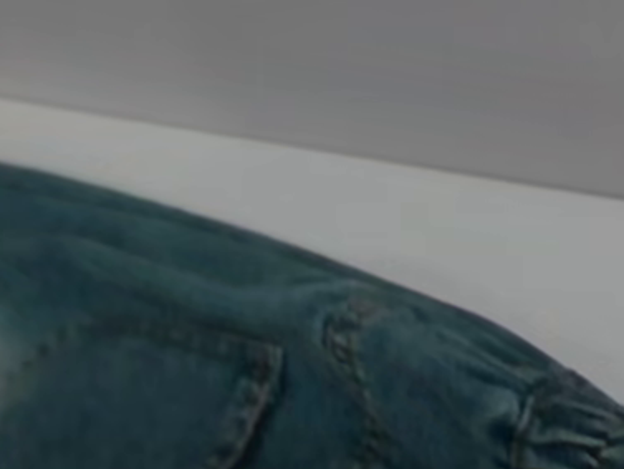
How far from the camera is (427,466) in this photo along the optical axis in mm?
315

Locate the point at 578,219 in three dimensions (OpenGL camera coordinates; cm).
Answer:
(10.8, 0.6, -40.1)

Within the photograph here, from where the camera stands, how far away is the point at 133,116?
1.771ft

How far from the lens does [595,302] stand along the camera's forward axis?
37.2 centimetres

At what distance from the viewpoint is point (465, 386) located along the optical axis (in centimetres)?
31.4

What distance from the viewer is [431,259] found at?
0.411 m

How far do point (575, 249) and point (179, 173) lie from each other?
205mm

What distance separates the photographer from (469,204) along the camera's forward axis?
42.5 cm

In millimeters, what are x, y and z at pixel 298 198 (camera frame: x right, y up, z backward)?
(-6, 17, -459)

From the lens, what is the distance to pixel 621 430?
29.0 centimetres

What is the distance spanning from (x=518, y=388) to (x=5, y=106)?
390mm

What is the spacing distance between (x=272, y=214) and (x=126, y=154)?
109 millimetres

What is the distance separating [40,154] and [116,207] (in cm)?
10.3

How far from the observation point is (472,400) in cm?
31.2

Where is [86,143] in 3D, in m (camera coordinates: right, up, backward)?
(-0.120, 0.049, -0.543)

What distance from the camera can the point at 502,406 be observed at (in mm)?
306

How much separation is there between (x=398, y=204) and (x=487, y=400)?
14.4 centimetres
